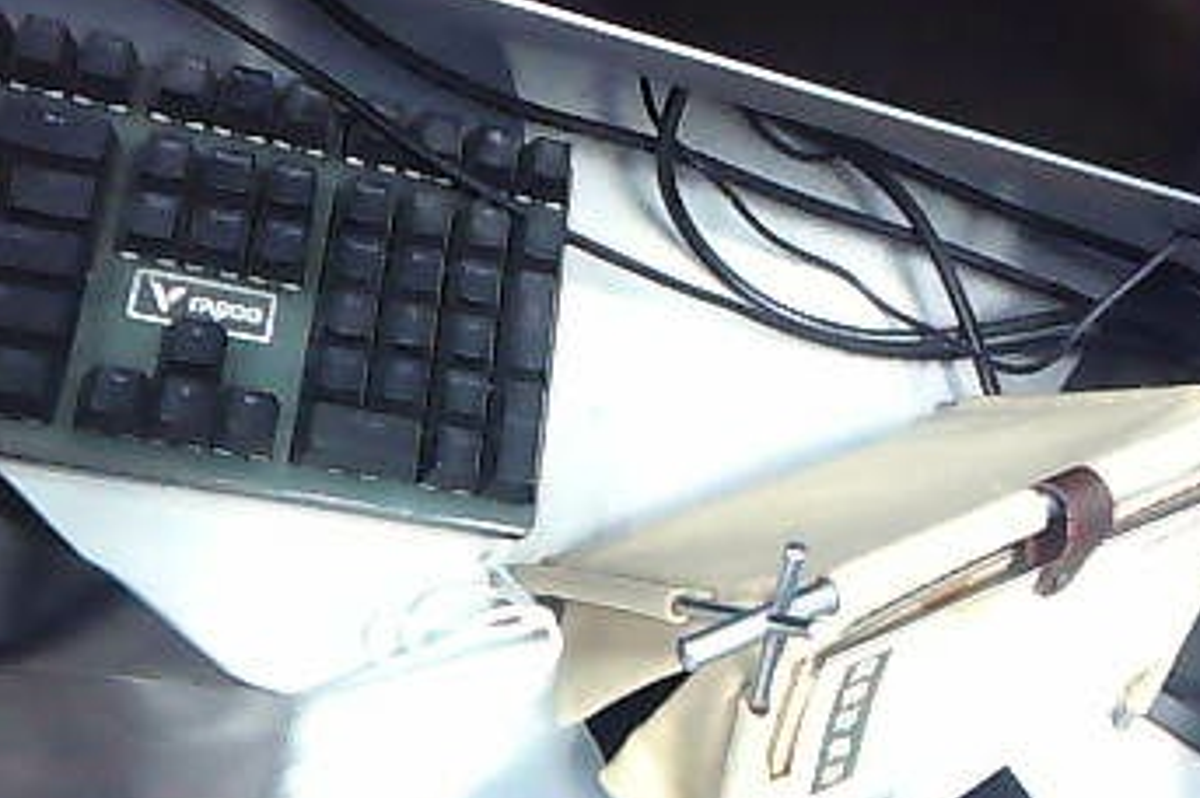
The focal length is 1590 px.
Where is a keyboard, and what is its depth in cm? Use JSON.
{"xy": [201, 281], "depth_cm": 49.1}
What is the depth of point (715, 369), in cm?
58.4
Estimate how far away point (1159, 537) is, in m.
0.47
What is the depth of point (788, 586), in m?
0.38
